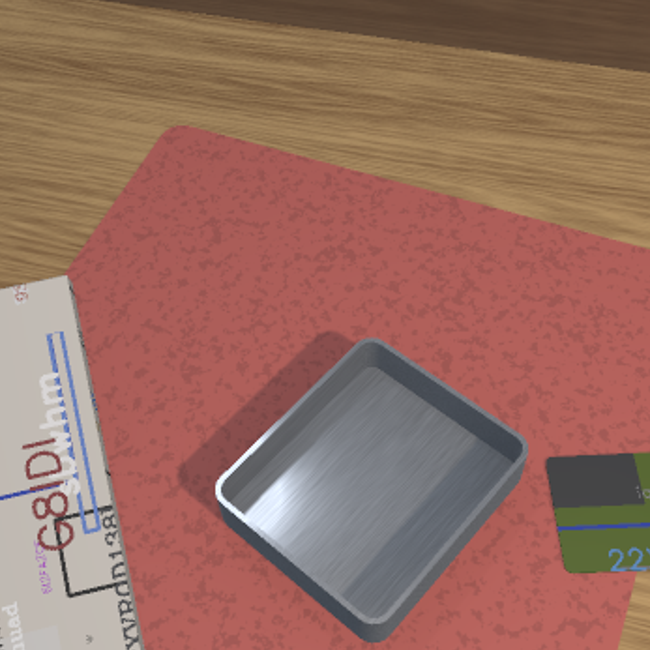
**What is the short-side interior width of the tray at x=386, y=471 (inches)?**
Approx. 3.4 inches.

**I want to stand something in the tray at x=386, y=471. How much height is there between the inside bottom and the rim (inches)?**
Approx. 0.8 inches.

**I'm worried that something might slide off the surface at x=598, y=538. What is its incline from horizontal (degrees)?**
Approx. 0°.

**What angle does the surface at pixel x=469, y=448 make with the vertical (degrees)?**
Approx. 89°.

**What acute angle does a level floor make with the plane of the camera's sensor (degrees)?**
Approx. 36°.

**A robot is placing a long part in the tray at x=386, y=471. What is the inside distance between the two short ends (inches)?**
Approx. 4.0 inches.

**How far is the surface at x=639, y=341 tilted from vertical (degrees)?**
Approx. 90°.

